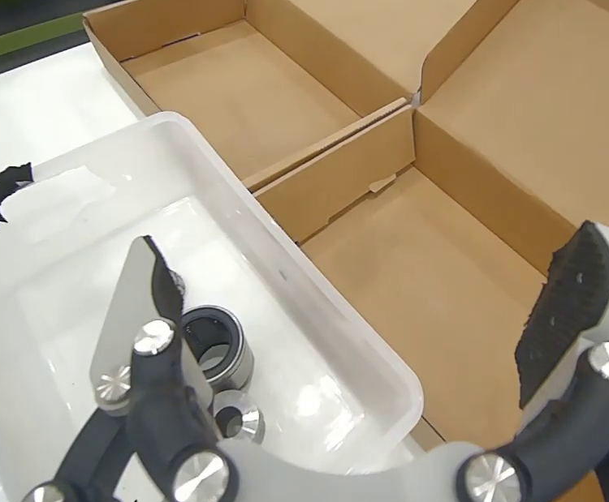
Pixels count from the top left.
- The surface at (266, 362) is how far from the surface at (75, 135)? Use metres.
- About 0.328 m.
- The surface at (575, 198) is how far from the surface at (277, 70)? Use metres.
- About 0.380 m.
- The surface at (483, 139) is how far from the surface at (593, 175)? Use metres.
- About 0.101 m.
- Camera-to-surface at (277, 70) range? Use metres.
- About 0.491 m.
- farther from camera: the surface at (593, 175) or the surface at (75, 135)?
- The surface at (75, 135).
